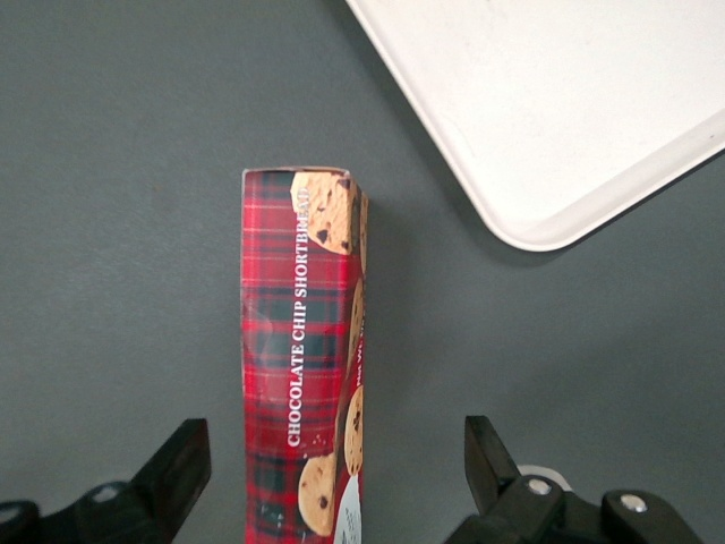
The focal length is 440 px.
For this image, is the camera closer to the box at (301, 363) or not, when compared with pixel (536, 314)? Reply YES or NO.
YES
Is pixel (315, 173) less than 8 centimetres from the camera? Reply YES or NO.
NO
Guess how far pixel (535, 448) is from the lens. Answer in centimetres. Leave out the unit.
25.0
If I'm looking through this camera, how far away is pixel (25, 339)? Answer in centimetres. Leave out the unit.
25.0
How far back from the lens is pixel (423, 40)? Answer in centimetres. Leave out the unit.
24.0
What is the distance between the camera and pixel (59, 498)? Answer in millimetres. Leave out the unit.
255
